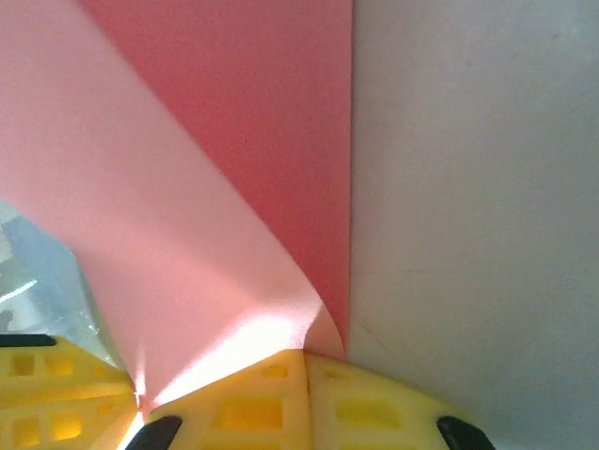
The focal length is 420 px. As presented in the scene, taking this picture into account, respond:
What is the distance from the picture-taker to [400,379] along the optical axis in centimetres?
7.4

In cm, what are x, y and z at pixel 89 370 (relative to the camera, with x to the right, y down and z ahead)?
(-8.6, 6.0, 17.1)

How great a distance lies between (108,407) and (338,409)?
133mm

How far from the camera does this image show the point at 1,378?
15.4 cm

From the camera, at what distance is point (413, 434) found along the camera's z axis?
6.0cm

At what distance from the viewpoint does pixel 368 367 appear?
80 millimetres

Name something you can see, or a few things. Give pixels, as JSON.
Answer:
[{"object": "paper", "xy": [170, 189]}]

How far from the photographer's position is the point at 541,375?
6.2cm

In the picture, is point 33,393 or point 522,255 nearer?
point 522,255

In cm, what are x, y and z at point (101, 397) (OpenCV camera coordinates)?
(-8.0, 6.9, 16.8)

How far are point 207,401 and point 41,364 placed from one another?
5.22 inches

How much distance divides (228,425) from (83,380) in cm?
12.2

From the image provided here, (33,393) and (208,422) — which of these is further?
(33,393)

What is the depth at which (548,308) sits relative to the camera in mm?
57

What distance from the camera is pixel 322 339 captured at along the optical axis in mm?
87

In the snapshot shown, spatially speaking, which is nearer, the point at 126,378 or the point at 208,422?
the point at 208,422

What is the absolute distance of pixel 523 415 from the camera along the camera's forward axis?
0.07 m
